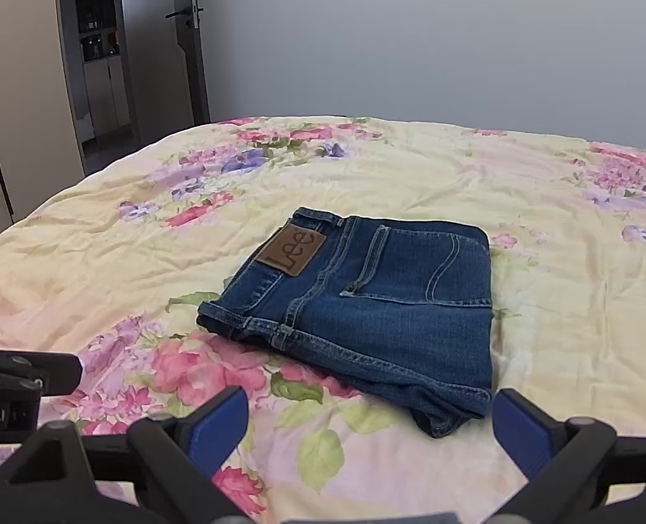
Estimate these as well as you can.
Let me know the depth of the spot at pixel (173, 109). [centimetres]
~248.2 cm
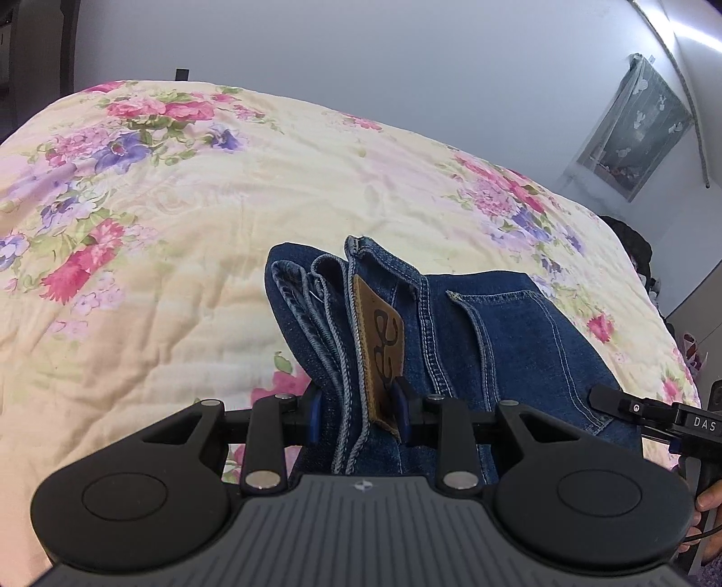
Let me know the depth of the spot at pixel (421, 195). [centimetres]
~57.4 cm
